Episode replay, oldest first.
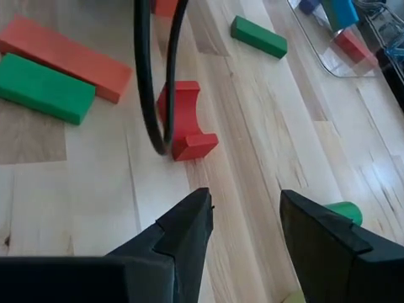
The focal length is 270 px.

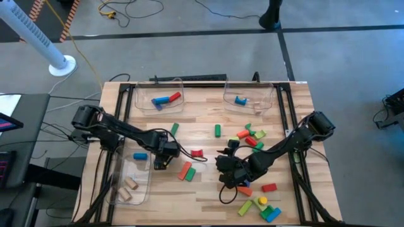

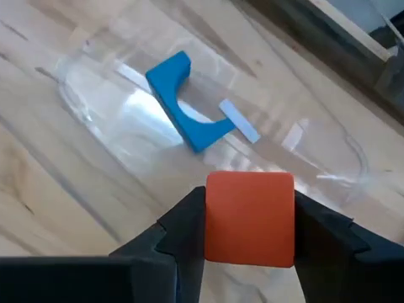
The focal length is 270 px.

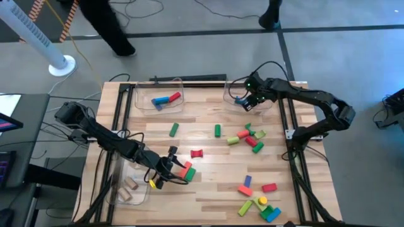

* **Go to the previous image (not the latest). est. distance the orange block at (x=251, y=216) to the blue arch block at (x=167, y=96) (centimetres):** 11.1
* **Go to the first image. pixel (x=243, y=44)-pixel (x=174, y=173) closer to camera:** pixel (x=174, y=173)
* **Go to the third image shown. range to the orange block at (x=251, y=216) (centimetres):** 9.0
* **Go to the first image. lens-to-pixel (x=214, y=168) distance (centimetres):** 24.2
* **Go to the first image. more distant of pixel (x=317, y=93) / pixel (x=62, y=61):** pixel (x=317, y=93)
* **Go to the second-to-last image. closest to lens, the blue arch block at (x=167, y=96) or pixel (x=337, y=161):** blue arch block at (x=167, y=96)
